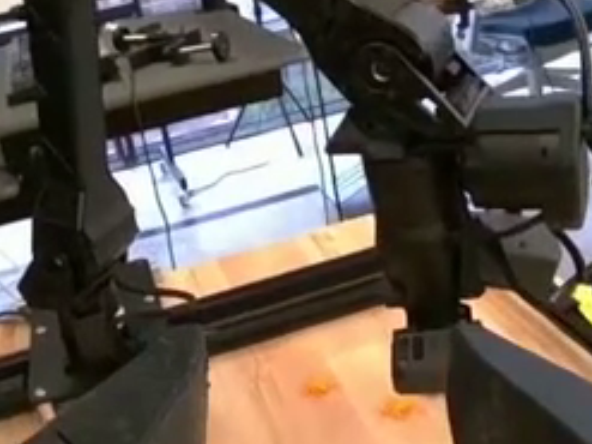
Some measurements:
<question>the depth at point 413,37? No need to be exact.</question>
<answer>43 cm.</answer>
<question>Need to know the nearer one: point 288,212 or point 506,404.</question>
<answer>Point 506,404.</answer>
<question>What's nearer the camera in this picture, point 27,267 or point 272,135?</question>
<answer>Point 27,267.</answer>
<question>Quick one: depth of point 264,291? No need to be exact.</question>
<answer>74 cm.</answer>
